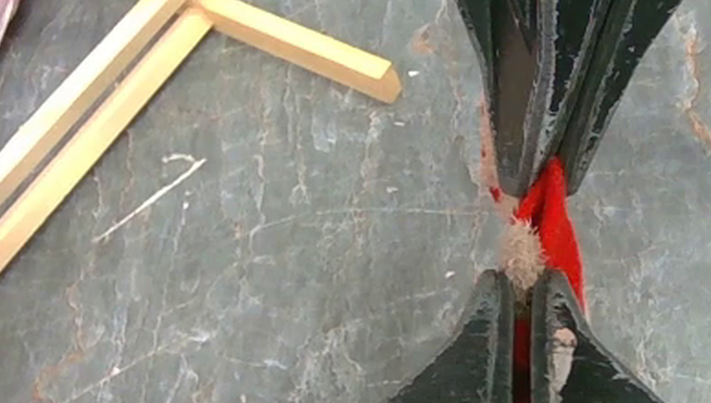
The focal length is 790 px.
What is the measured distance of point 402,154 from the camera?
1.370 feet

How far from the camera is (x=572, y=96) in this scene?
138 mm

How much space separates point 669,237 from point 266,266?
0.20 m

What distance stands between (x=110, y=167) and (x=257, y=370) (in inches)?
6.19

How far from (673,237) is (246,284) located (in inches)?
8.21

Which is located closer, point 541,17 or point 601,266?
point 541,17

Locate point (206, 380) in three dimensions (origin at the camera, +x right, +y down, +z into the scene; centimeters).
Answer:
(-6.7, 8.3, 39.3)

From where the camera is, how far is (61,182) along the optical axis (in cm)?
46.2

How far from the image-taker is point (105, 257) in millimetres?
446

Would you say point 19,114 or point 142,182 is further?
point 19,114

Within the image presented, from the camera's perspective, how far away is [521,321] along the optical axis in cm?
12.1

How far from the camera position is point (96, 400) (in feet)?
1.34

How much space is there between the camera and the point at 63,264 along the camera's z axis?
45.2 centimetres

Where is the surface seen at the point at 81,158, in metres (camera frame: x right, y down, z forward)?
(-0.142, -0.023, 0.465)

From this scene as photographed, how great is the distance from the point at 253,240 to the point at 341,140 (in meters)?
0.07

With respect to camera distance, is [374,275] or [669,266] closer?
[669,266]

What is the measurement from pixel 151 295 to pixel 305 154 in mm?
103

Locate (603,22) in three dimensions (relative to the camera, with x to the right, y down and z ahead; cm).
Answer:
(4.2, -3.0, 12.8)

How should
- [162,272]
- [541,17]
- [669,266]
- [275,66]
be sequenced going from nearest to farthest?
[541,17] < [669,266] < [162,272] < [275,66]

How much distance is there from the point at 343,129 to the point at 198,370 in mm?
141

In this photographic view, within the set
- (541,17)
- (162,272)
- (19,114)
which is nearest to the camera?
(541,17)

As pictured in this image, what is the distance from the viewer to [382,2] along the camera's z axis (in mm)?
473

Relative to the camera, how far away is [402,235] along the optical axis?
0.40 meters
